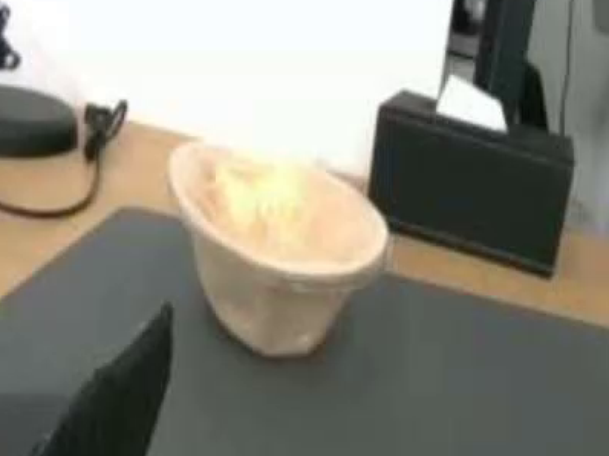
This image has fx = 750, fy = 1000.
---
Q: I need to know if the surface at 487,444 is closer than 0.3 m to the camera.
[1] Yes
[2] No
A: [2] No
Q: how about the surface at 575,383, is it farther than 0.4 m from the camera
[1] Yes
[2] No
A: [1] Yes
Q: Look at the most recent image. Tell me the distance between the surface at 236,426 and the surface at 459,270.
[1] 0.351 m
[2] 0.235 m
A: [1] 0.351 m
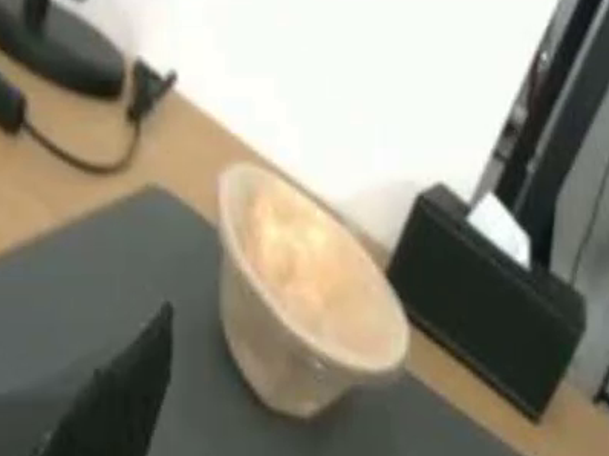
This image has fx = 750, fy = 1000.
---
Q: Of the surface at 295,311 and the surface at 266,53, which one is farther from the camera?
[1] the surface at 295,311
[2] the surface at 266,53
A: [2] the surface at 266,53
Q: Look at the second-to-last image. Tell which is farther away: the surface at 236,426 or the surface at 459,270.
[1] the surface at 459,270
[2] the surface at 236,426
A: [1] the surface at 459,270
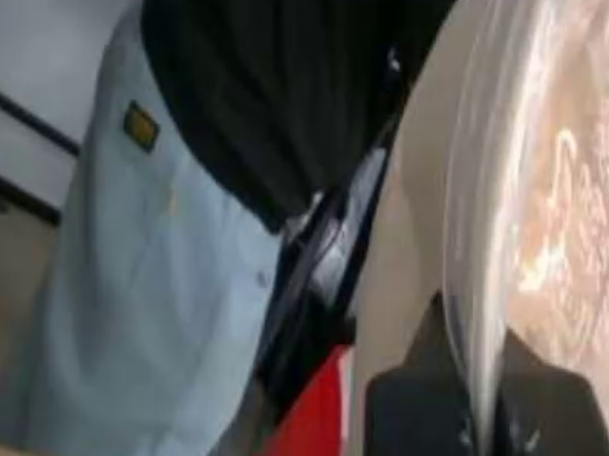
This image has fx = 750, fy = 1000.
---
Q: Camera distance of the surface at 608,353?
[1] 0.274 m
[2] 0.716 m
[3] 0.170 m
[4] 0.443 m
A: [3] 0.170 m
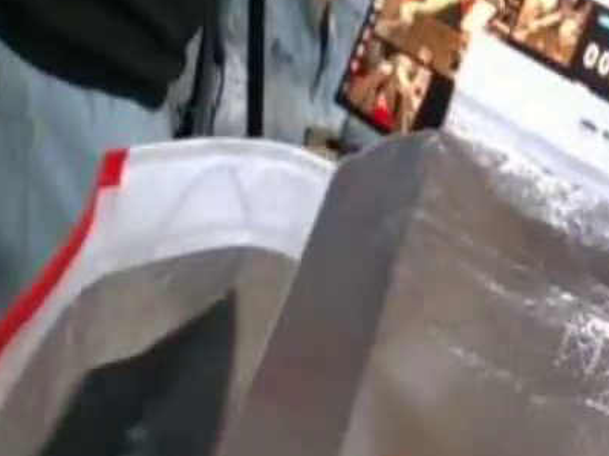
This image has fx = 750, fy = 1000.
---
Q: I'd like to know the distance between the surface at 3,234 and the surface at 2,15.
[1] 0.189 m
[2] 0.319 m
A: [1] 0.189 m
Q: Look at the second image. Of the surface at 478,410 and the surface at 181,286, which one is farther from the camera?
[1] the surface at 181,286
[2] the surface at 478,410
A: [2] the surface at 478,410
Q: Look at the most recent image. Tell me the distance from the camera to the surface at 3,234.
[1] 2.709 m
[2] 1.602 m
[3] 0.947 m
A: [3] 0.947 m
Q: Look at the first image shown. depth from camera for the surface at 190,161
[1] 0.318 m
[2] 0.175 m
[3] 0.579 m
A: [3] 0.579 m
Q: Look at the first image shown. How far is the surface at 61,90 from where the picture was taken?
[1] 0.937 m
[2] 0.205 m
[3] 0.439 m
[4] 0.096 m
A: [1] 0.937 m
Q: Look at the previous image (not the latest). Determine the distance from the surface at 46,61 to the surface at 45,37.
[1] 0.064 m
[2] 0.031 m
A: [1] 0.064 m
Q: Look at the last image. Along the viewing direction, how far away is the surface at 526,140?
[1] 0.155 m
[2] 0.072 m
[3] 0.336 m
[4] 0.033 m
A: [3] 0.336 m
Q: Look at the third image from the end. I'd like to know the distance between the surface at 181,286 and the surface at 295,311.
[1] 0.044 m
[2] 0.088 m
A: [2] 0.088 m
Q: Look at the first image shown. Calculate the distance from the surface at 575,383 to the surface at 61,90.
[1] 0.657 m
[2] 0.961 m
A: [1] 0.657 m
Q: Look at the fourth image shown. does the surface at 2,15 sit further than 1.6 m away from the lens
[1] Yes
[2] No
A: [2] No
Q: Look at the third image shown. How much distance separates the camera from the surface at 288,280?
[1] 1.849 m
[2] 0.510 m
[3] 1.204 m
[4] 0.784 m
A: [3] 1.204 m
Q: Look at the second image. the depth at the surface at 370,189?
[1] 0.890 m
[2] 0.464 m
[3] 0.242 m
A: [1] 0.890 m
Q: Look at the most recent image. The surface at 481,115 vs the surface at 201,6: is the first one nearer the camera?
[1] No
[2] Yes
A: [2] Yes
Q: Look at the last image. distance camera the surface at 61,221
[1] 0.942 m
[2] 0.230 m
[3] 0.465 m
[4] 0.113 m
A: [1] 0.942 m
